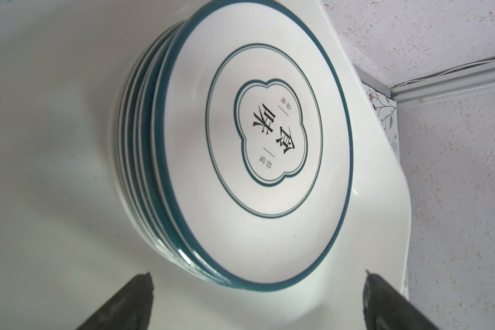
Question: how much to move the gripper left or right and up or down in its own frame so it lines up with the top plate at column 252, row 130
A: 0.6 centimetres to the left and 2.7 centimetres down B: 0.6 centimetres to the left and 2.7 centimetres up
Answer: B

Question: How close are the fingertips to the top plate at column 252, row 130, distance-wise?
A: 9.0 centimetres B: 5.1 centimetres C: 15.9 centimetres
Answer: A

